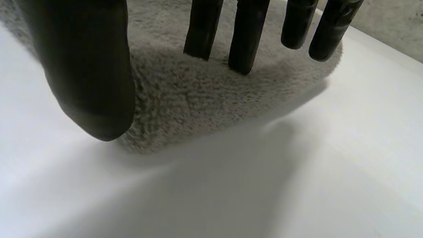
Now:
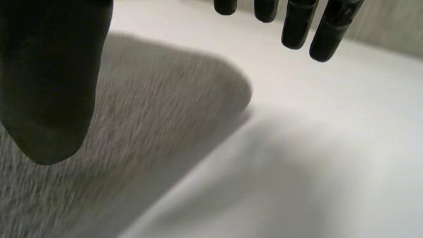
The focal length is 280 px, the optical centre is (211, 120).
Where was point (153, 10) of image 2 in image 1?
out of view
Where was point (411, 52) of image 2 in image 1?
[357, 24]
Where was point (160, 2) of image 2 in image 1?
out of view
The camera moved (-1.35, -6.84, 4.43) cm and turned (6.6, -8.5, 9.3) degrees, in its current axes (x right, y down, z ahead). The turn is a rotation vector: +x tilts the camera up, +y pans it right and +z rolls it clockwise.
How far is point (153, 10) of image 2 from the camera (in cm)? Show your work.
In image 1: out of view, so can't triangulate
Depth ≈ 68.1 cm
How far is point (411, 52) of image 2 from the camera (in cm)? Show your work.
In image 1: (357, 24)
Lens distortion: small
Without the rotation = (357, 24) rotated by (-6.6, 8.5, -9.3) degrees = (391, 25)
Disparity in y = 25 - 52 = -27 px
Pixels from centre = 25 - 120 = -95 px
Depth = (focal length * move down - pixels from centre * move ahead) / disparity = (280 * (-6.84) - (-95) * 4.43) / (-27) = (-1915.2 - (-420.85)) / (-27) = -1494.35 / (-27) = 55.3 cm
